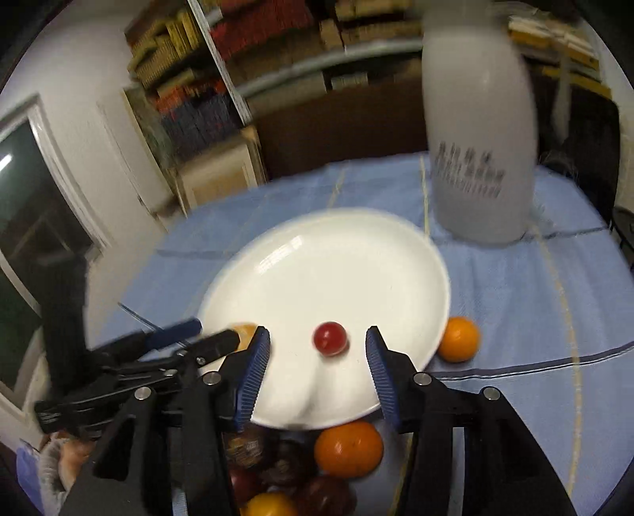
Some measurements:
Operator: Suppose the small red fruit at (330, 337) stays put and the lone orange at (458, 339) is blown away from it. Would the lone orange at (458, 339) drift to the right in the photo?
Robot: Yes.
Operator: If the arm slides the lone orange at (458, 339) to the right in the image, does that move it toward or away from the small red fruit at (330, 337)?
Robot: Away from.
